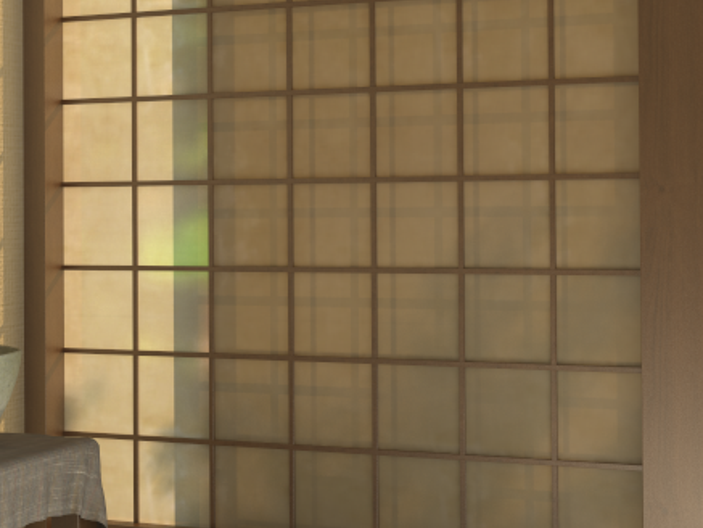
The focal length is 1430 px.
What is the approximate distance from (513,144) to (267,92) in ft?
2.44

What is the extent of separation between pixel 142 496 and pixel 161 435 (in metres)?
0.19

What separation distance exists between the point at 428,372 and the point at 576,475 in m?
0.48

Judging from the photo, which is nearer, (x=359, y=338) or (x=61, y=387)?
(x=359, y=338)

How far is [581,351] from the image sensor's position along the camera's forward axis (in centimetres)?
372

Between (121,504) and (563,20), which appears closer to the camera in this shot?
(563,20)

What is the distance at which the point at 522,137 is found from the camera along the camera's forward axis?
12.3ft

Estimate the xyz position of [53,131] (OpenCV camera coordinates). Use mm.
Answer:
(-891, -399, 4296)

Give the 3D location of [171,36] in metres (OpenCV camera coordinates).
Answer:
(-0.53, -0.67, 4.18)

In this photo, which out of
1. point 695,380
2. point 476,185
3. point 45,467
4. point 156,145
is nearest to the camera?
point 45,467

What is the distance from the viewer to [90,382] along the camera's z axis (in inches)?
170

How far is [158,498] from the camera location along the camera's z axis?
14.0 feet

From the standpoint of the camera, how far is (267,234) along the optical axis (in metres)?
4.07

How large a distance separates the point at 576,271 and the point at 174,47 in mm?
1366

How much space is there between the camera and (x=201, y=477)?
4.19 meters

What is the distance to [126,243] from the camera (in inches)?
168

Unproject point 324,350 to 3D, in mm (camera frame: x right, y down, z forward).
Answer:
(-76, 240, 4019)

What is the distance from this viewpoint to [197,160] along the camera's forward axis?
4156 millimetres

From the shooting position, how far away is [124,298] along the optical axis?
4274 mm

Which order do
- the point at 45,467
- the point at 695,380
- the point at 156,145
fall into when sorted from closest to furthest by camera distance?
1. the point at 45,467
2. the point at 695,380
3. the point at 156,145

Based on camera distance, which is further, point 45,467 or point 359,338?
point 359,338

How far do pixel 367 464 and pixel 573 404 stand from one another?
0.62 meters

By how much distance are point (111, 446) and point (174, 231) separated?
677 mm
